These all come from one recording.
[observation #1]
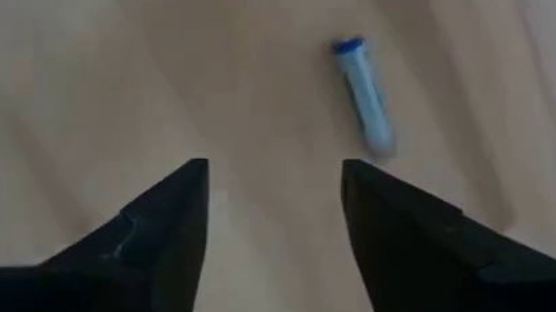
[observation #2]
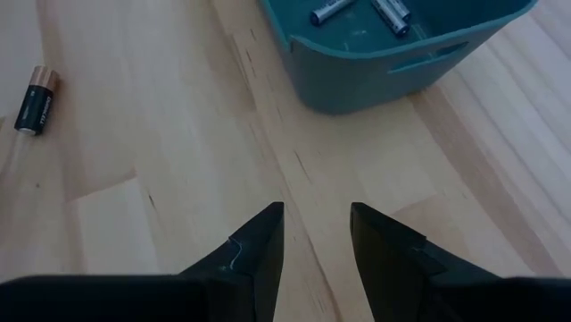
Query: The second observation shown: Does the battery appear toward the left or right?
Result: Left.
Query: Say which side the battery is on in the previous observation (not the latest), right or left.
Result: Right.
